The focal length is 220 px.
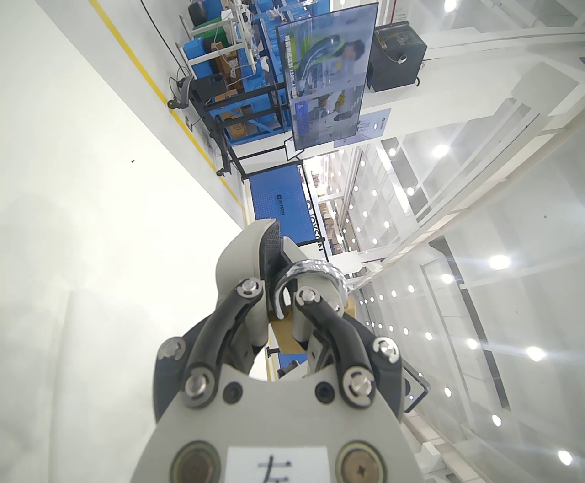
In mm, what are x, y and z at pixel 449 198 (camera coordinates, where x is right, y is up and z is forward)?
(4910, 1274, 6292)

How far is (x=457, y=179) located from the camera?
6.092 metres

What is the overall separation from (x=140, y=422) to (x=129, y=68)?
1974 mm

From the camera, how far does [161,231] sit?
11.90 inches

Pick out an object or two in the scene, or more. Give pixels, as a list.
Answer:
- steel shackle [313,268]

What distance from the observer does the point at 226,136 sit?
114.83 inches

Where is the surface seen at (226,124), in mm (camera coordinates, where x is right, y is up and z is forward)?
(-660, 1341, 2480)

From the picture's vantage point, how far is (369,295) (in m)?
9.329

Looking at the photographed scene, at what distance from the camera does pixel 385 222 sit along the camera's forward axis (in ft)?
27.507

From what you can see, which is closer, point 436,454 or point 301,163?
point 301,163

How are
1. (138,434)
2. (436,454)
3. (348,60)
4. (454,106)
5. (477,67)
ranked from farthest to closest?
1. (436,454)
2. (454,106)
3. (477,67)
4. (348,60)
5. (138,434)

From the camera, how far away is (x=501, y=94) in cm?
311.3

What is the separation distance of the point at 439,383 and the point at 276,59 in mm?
10275

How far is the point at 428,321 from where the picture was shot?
25.013 feet

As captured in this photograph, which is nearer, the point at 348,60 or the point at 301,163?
the point at 348,60

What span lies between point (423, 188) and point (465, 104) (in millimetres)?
4220

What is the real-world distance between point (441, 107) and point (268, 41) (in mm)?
2783

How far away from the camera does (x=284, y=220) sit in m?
3.555
